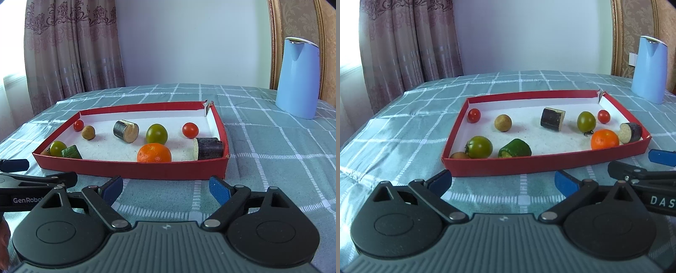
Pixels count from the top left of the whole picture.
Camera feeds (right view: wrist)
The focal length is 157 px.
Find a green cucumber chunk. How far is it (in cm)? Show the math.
Pixel: (515, 148)
Endpoints: (500, 148), (529, 146)
Span in the image = sqrt((529 - 500)^2 + (148 - 146)^2) = 29 px
Real span: about 3.6 cm
Depth = focal length * real span / span in the image = 157 * 3.6 / 29 = 19.5 cm
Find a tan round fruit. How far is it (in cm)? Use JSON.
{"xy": [503, 123], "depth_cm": 25.9}
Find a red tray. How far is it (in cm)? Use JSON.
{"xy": [541, 166], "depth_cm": 18.2}
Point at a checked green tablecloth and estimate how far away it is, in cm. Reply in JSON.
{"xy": [403, 134], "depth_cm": 29.9}
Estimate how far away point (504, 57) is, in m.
1.170
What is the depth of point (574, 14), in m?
0.790
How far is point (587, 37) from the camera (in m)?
0.861
